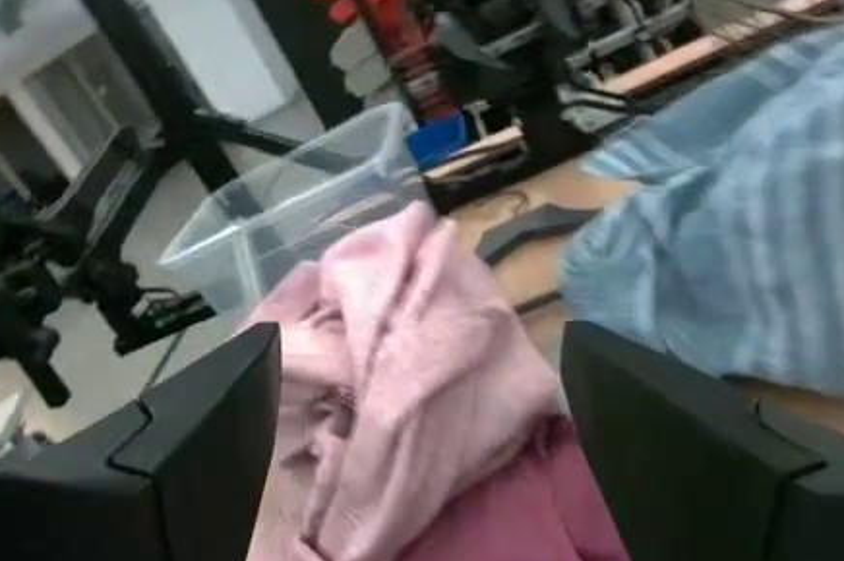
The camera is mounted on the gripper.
- For alignment with the maroon cloth at [521, 532], how should the TCP move sideways and vertically in the tool frame? Answer in a sentence.
- It needs 71mm right and 191mm down.
- What is the forward (approach-axis) distance from the jaw tips to the maroon cloth at [521, 532]? Tell me briefly.
- 143mm ahead.
